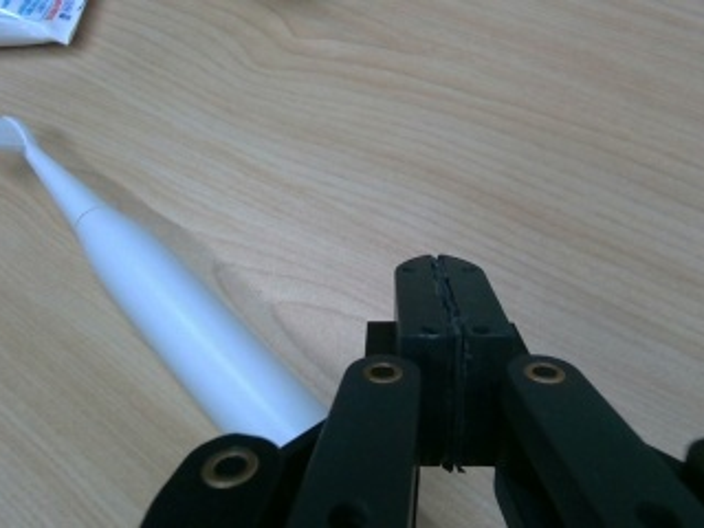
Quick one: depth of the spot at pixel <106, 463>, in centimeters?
15.5 cm.
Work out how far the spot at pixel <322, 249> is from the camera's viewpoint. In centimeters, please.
17.8 cm.
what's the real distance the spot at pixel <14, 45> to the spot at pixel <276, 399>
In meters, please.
0.249 m.
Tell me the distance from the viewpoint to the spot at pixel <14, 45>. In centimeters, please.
25.8 cm.
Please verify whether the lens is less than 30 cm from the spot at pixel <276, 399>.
Yes.
